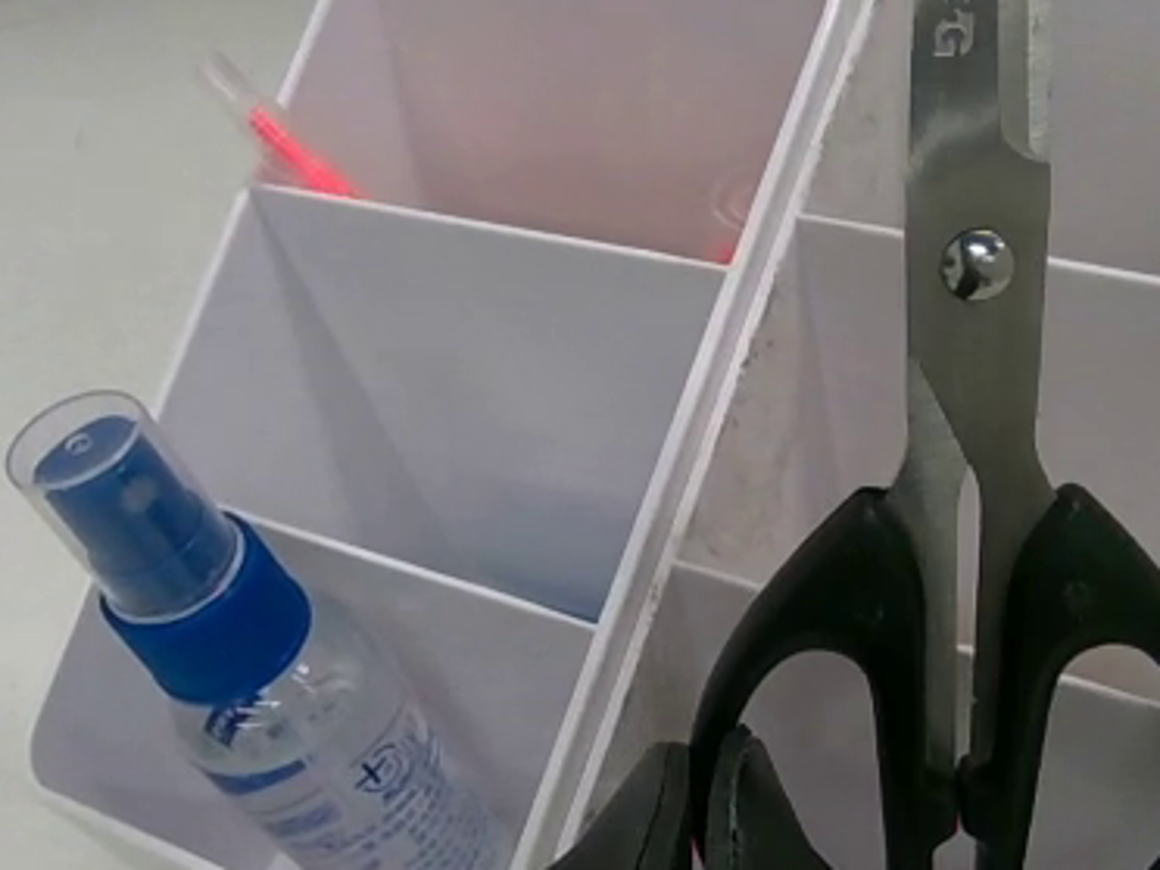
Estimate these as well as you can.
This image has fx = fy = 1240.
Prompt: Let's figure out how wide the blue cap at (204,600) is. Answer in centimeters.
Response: 1.8cm.

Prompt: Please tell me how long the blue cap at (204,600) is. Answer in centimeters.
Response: 4.3cm.

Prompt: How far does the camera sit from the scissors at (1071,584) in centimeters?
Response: 13.0cm.

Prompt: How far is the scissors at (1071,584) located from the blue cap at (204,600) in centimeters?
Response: 10.7cm.

